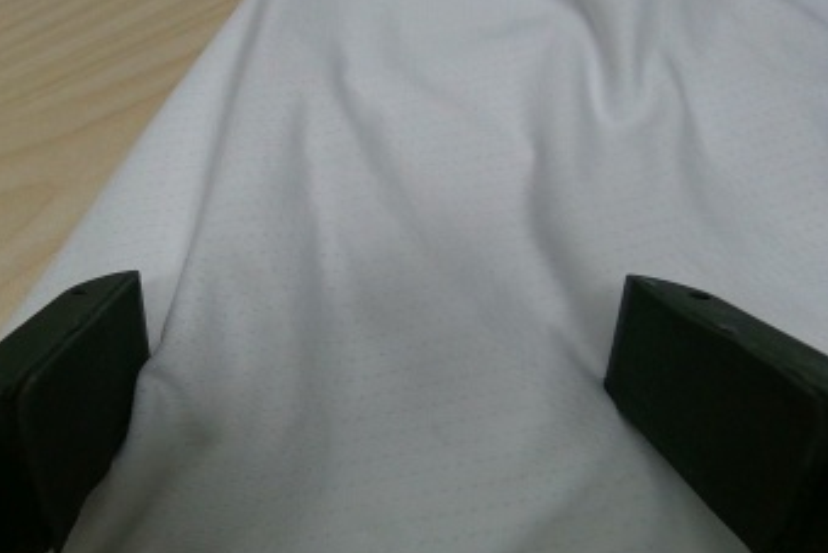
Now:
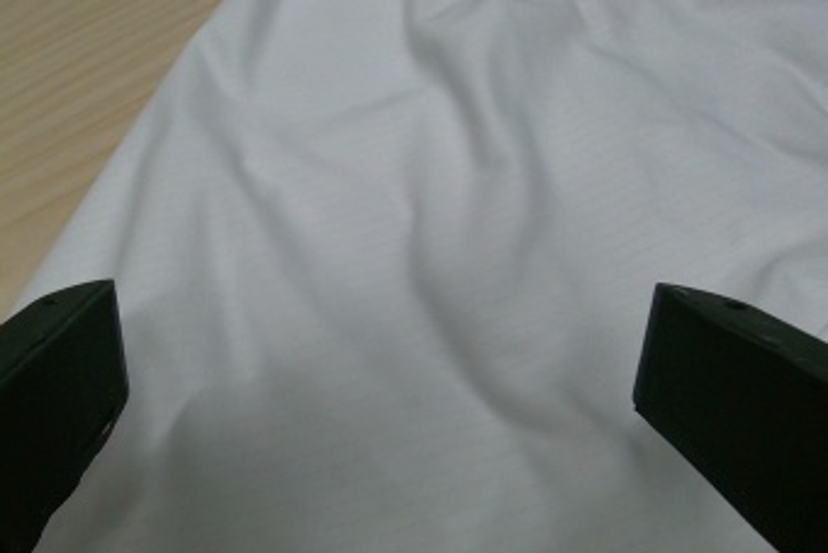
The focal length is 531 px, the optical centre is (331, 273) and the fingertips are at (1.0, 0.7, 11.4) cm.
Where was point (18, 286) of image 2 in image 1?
[85, 200]
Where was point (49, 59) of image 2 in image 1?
out of view
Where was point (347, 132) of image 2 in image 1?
[463, 57]
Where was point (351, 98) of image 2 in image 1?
[469, 20]
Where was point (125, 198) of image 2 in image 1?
[210, 108]
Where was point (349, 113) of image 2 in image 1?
[466, 36]
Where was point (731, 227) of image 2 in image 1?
out of view
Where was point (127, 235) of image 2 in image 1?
[213, 147]
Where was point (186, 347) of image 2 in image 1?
[277, 273]
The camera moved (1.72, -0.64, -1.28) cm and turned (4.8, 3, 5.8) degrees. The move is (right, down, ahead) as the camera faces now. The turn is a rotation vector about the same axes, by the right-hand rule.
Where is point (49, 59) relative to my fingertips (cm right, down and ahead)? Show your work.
In image 1: out of view, so can't triangulate
Depth by eye ≈ 18.9 cm
Right of the camera = (x - centre x) × depth / focal length = (49 - 331) × 18.9 / 531 = -10.0 cm
Down from the camera = (y - centre y) × depth / focal length = (59 - 273) × 18.9 / 531 = -7.6 cm
From the fingertips = (right, down, depth) - fingertips = (-10.0, -7.6, 18.9) - (1.0, 0.7, 11.4) = (-11.0, -8.3, 7.5) cm
Between the fingers? no
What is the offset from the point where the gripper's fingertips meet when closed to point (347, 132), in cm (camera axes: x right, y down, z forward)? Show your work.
In image 1: (463, 57)
Lens distortion: small
Corrected for the turn = (463, 57) rotated by (-4.8, -3, -5.8) degrees = (411, 99)
Disparity in x = 411 - 347 = 64 px
Pixels from centre = 411 - 331 = 80 px
Depth = (focal length × move right - pixels from centre × move ahead) / disparity = (531 × 1.72 - 80 × (-1.28)) / 64 = (913.32 - (-102.4)) / 64 = 1015.72 / 64 = 15.9 cm
Right of the camera = (x - centre x) × depth / focal length = (347 - 331) × 15.9 / 531 = 0.5 cm
Down from the camera = (y - centre y) × depth / focal length = (132 - 273) × 15.9 / 531 = -4.2 cm
From the fingertips = (right, down, depth) - fingertips = (0.5, -4.2, 15.9) - (1.0, 0.7, 11.4) = (-0.5, -4.9, 4.5) cm
Between the fingers? no
